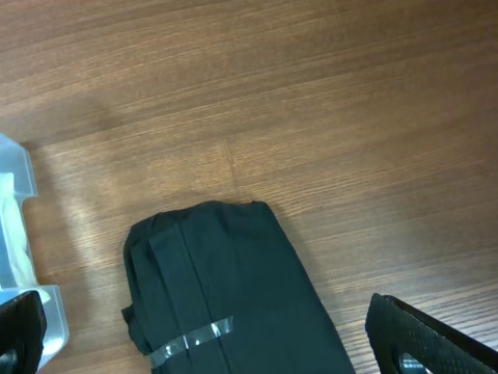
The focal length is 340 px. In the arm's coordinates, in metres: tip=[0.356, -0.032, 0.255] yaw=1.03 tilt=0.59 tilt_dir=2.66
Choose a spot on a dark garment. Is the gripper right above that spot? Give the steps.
Dark garment: pixel (215, 269)
Spot straight below the gripper: (223, 261)
Gap right in the image ≈ -0.008 m
Gap up in the image ≈ -0.008 m
Image right, in the arm's axes = (cos(yaw), sin(yaw)) = (cos(1.03), sin(1.03)) = (0.515, 0.857)
Image up, in the arm's axes = (-sin(yaw), cos(yaw)) = (-0.857, 0.515)
Move = gap right × image right + gap up × image up = -0.008 × (0.515, 0.857) + (-0.008) × (-0.857, 0.515) = (0.003, -0.011) m
Goal = tip + move = (0.356, -0.032) + (0.003, -0.011) = (0.359, -0.043) m
Length of the move = √(0.003² + (-0.011)²) = 0.011 m
Lined up (within 0.02 m)? 0.011 < 0.02, so yes
